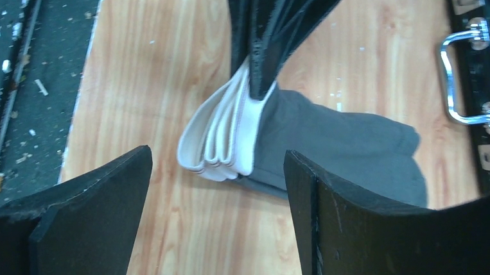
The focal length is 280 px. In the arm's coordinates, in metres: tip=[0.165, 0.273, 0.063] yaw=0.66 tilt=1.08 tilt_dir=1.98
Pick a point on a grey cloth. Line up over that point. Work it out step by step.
Grey cloth: at (359, 145)
Where the gripper would land: (216, 154)
Error right in the picture ≈ 0.153 m
Error up in the picture ≈ 0.009 m
Picture right, in the arm's axes = (cos(yaw), sin(yaw)) = (cos(0.66), sin(0.66)) = (0.790, 0.613)
Picture up, in the arm's axes = (-sin(yaw), cos(yaw)) = (-0.613, 0.790)
Move = error right × picture right + error up × picture up = 0.153 × (0.790, 0.613) + 0.009 × (-0.613, 0.790) = (0.115, 0.101) m
New position = tip + move = (0.165, 0.273) + (0.115, 0.101) = (0.280, 0.374) m
Distance to move = √(0.115² + 0.101²) = 0.153 m
Lined up before the move (within 0.02 m)? 0.153 ≥ 0.02, so no
